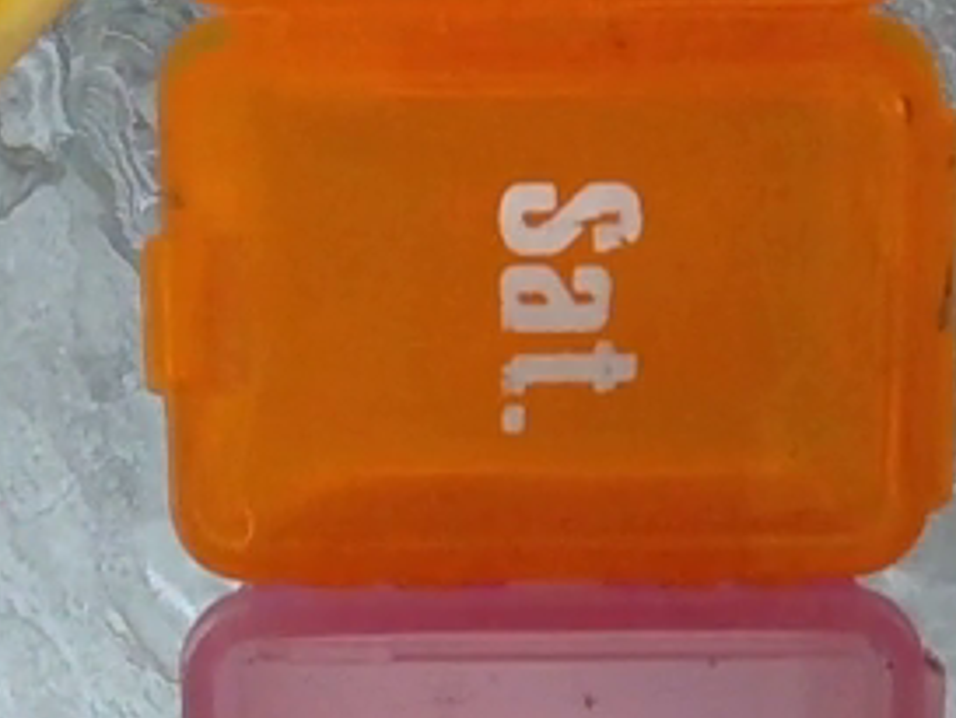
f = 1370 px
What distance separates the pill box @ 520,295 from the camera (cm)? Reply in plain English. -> Depth: 6.8cm.
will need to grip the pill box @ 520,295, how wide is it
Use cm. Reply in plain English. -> Best guess: 2.8cm.
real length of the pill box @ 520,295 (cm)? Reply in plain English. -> Roughly 4.0cm at its longest.
